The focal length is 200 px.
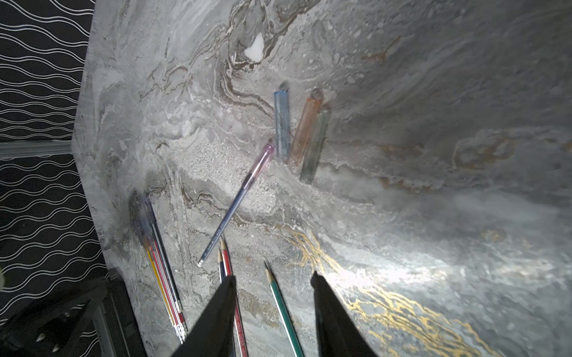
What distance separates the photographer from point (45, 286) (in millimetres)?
592

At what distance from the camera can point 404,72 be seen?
4.28 inches

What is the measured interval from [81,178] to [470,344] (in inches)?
36.60

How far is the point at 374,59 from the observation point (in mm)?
116

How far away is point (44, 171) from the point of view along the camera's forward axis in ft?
2.199

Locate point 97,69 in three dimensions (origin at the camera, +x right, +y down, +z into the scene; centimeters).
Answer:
(-36.0, -19.7, 40.1)

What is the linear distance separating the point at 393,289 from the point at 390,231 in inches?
1.44

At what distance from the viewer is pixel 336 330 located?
0.062 m

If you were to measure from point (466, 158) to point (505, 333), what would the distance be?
8.6cm

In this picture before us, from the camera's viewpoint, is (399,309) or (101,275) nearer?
(399,309)

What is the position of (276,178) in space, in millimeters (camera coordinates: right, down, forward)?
(-1, 3, 174)

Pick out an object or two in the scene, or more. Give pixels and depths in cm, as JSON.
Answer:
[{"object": "green pencil", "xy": [278, 296], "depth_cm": 19.0}]

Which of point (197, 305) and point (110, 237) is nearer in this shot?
point (197, 305)

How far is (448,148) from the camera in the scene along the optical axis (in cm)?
10.3

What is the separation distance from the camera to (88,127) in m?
0.511

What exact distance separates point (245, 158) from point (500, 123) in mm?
166

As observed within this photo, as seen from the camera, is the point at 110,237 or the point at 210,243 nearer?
the point at 210,243

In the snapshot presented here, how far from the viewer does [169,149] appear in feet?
0.913
